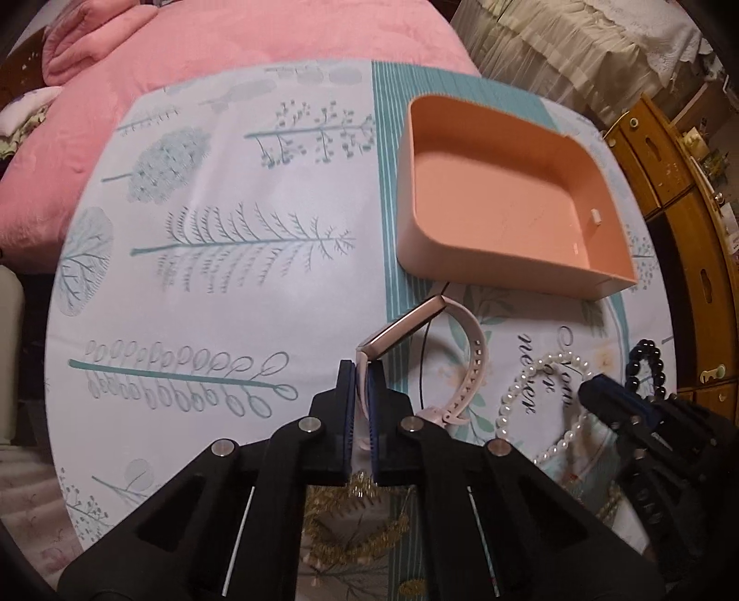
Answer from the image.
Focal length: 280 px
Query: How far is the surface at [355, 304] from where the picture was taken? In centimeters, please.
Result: 16.0 centimeters
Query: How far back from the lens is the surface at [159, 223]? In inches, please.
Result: 6.5 inches
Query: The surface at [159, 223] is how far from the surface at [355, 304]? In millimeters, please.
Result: 156 millimeters
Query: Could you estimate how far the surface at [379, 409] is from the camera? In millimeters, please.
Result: 84 millimeters
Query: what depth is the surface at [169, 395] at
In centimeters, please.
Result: 13.3 centimeters
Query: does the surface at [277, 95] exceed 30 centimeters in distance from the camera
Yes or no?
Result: no
